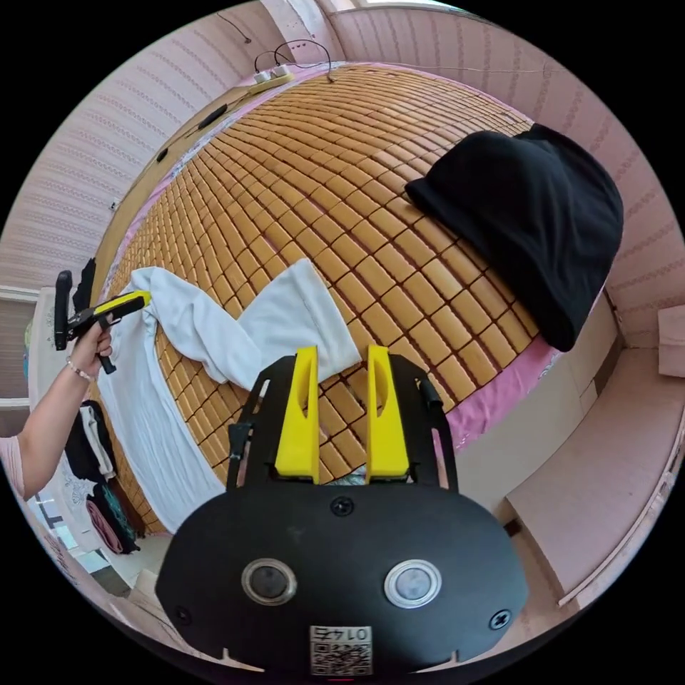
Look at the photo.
- pixel 384,489 depth value: 5 cm.
- est. distance pixel 494,312 to pixel 185,409: 50 cm.
- camera depth of pixel 452,396: 20 cm.
- closer one (pixel 185,409, pixel 428,267): Pixel 428,267.
- estimated depth of pixel 494,312: 19 cm.
